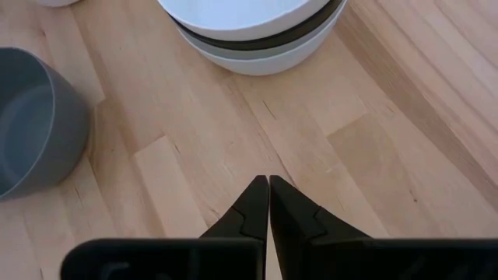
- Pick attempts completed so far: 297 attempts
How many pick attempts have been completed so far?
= 297 attempts
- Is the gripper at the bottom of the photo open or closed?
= The gripper looks closed, with its two dark fingers together.
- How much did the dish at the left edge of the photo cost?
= Can't tell from the photo.
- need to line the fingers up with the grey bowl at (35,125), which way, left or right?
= left
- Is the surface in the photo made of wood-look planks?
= Yes, it is.
